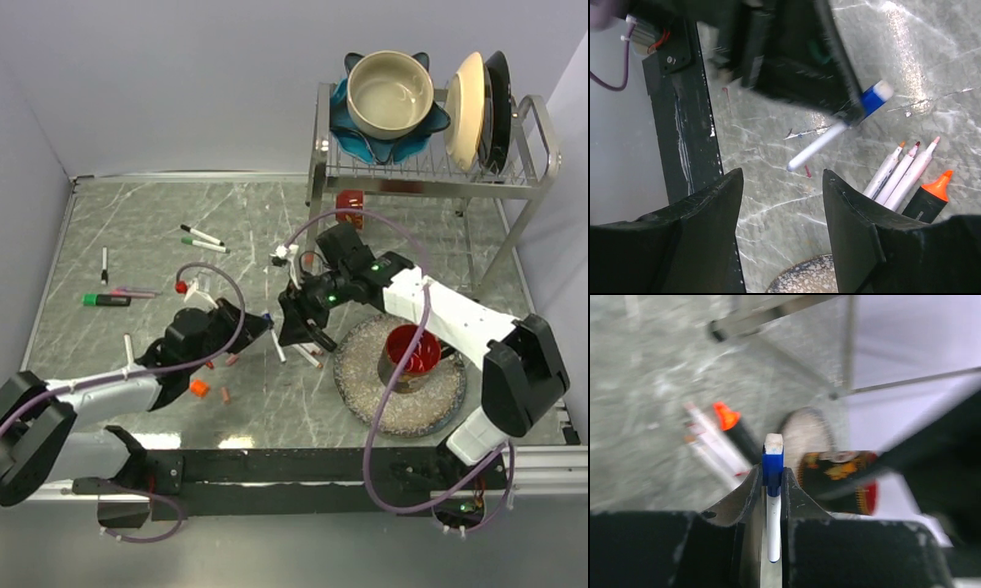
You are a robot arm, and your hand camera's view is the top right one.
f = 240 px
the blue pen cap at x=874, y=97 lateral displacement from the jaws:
Right by 60 mm
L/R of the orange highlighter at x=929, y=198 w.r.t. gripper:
Right
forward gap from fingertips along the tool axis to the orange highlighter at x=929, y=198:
28 mm
